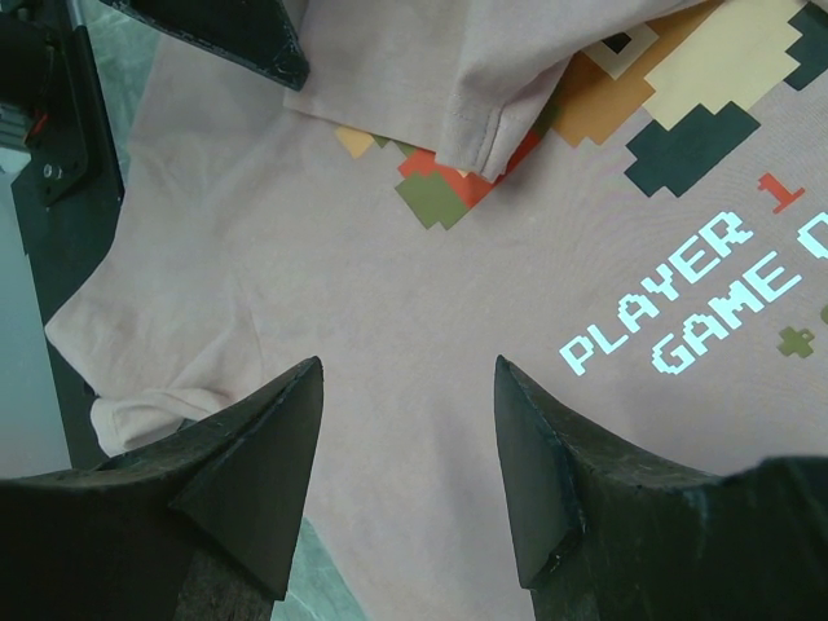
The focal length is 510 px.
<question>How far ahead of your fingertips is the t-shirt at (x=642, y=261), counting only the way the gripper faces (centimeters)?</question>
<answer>About 5.4 centimetres</answer>
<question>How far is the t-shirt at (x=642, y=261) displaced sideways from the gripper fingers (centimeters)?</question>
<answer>Right: 8.7 centimetres</answer>
